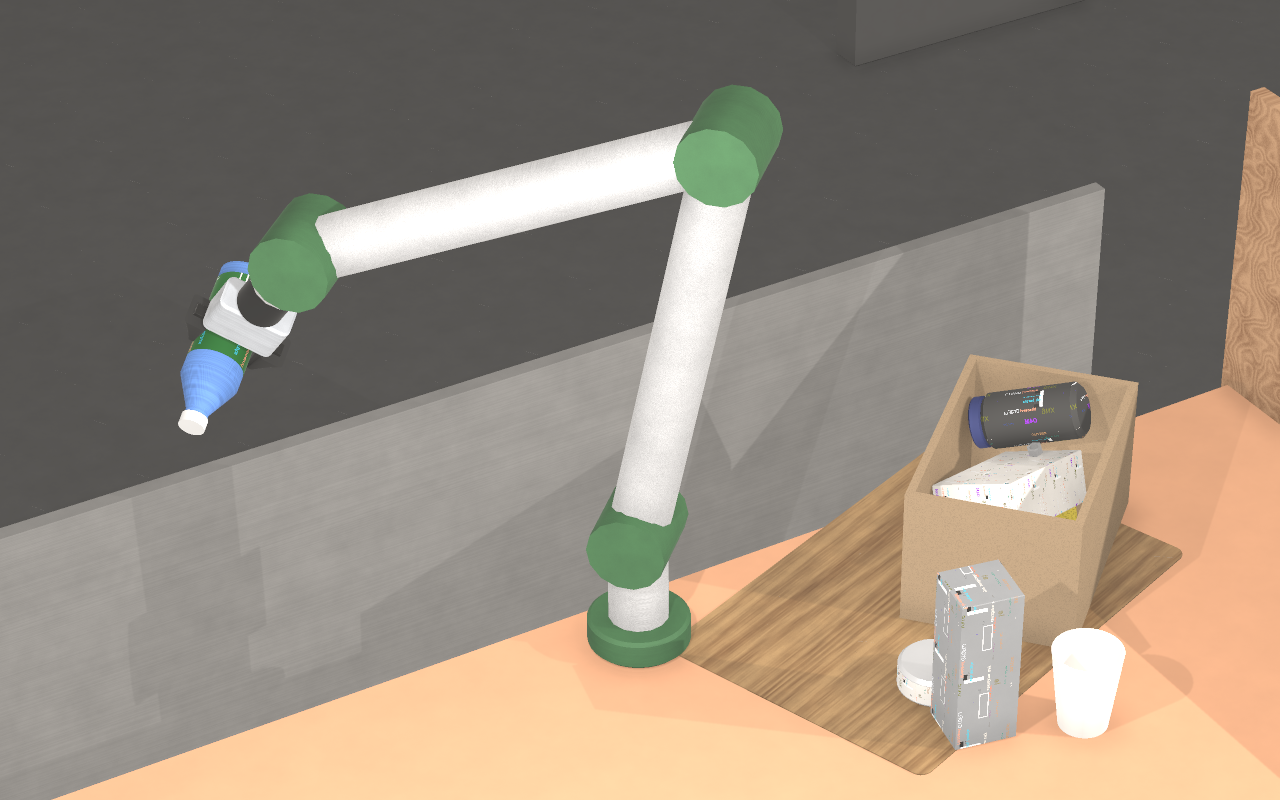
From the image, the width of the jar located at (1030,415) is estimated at 0.06 metres.
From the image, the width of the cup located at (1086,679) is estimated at 0.07 metres.
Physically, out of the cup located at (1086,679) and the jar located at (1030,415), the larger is the jar.
